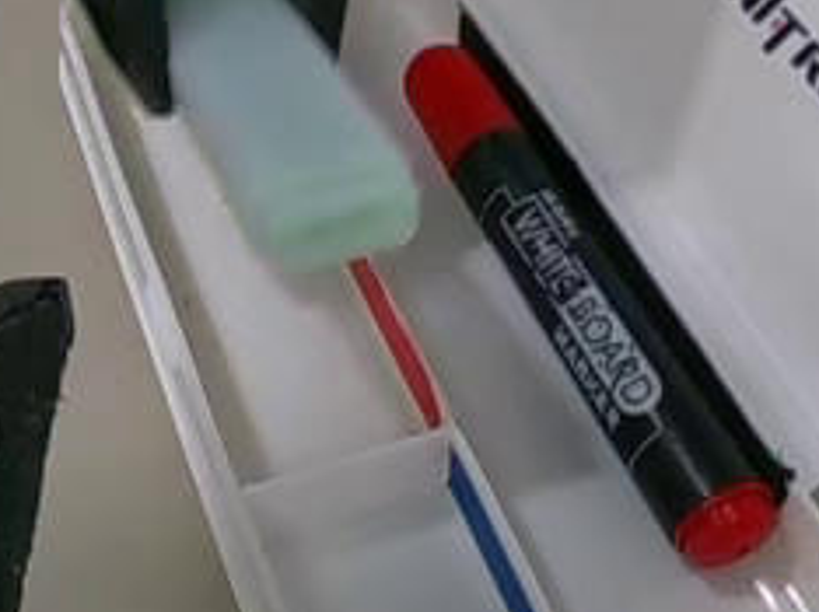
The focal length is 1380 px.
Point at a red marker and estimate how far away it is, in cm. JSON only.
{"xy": [712, 498], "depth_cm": 21.3}
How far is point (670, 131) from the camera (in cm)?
25.5
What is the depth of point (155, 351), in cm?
24.7
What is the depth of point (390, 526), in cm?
22.7
